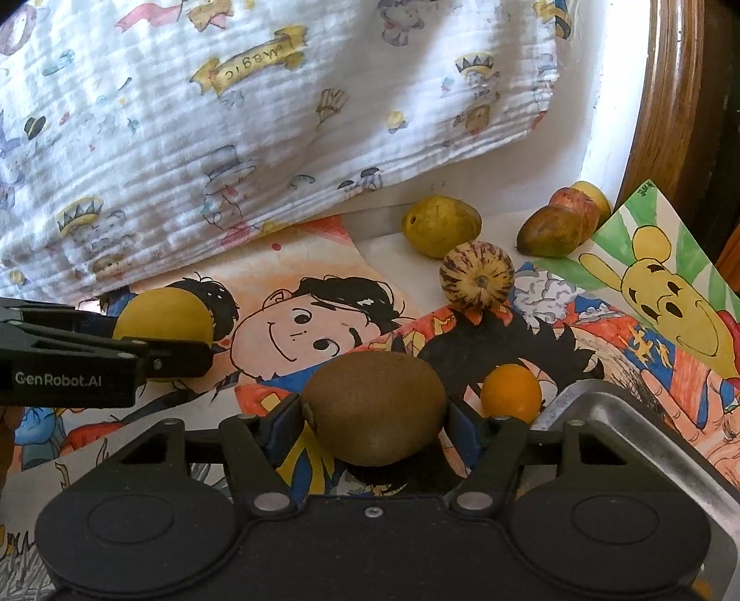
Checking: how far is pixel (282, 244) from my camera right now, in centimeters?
27.5
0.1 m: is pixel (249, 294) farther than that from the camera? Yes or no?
yes
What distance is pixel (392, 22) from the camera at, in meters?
0.185
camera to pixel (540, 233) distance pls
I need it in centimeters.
29.5
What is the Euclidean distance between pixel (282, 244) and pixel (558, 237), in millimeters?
251
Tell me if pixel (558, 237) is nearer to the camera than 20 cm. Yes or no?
no
